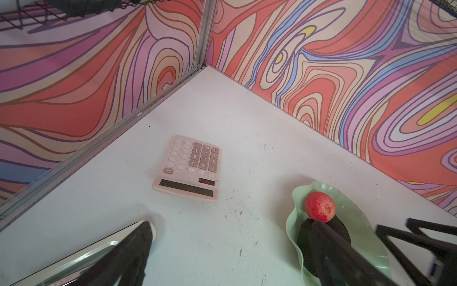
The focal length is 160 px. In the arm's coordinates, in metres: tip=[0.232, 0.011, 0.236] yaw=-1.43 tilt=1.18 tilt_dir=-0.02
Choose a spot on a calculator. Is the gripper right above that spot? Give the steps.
Calculator: at (188, 177)
Going straight down, the gripper lands at: (179, 264)
Gap right in the picture ~ -0.009 m (as if seen from straight overhead; perspective puts the point's pixel right of the landing spot)
Gap up in the picture ~ 0.131 m
Picture right, in the arm's axes = (cos(yaw), sin(yaw)) = (cos(-1.43), sin(-1.43)) = (0.140, -0.990)
Picture up, in the arm's axes = (-sin(yaw), cos(yaw)) = (0.990, 0.140)
Move = gap right * picture right + gap up * picture up = -0.009 * (0.140, -0.990) + 0.131 * (0.990, 0.140) = (0.128, 0.027) m
Goal = tip + move = (0.232, 0.011) + (0.128, 0.027) = (0.360, 0.038) m
Distance to move = sqrt(0.128**2 + 0.027**2) = 0.131 m
Lined up (within 0.02 m)? 0.131 >= 0.02, so no
